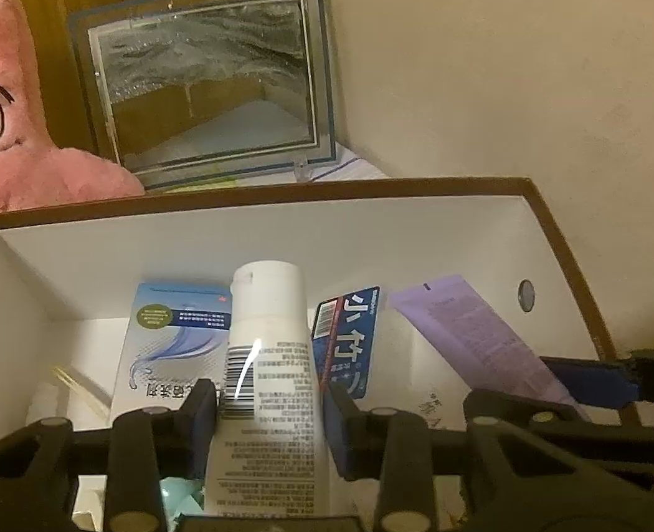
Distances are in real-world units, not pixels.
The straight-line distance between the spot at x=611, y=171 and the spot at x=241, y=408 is 10.8 inches.
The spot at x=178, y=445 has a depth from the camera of 3.8 inches.
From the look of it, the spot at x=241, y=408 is 5.5 inches from the camera.
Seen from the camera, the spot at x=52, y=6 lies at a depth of 11.4 inches.
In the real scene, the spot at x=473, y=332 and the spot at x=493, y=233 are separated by 4.5 inches, point to point.
